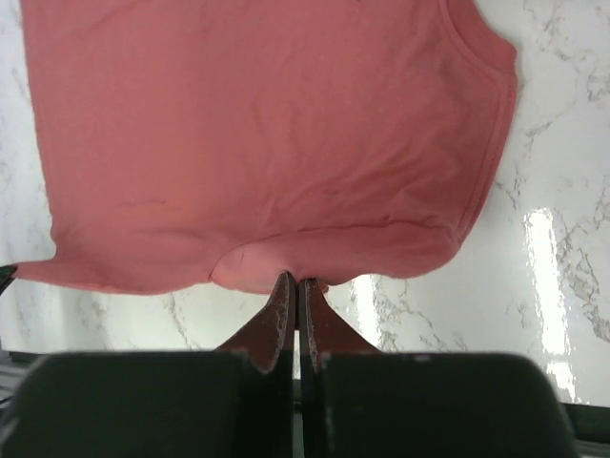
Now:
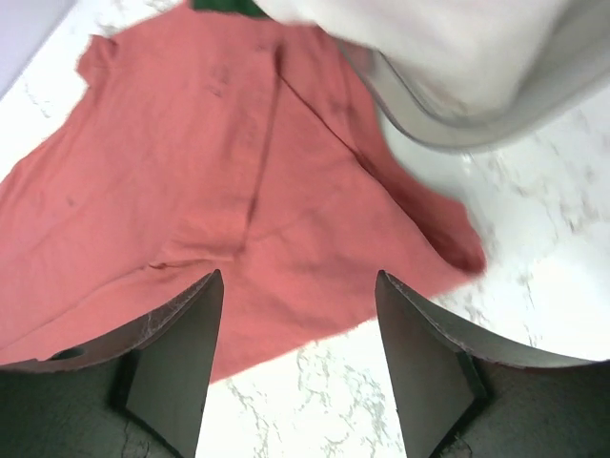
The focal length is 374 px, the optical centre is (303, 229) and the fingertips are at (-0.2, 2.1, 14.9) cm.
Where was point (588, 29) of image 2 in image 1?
out of view
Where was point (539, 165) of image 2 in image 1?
[589, 36]
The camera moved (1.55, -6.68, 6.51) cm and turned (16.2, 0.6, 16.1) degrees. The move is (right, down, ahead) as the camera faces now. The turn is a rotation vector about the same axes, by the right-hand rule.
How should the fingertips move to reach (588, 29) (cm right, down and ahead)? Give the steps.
Match in image 1: out of view, so can't triangulate
Depth ≈ 21.3 cm
Right of the camera ≈ 16.4 cm
Down from the camera ≈ -11.6 cm
From the fingertips = (right, down, depth) - fingertips = (16.4, -11.6, 21.3) - (-0.2, 2.1, 14.9) = (16.6, -13.7, 6.4) cm
Between the fingers? no
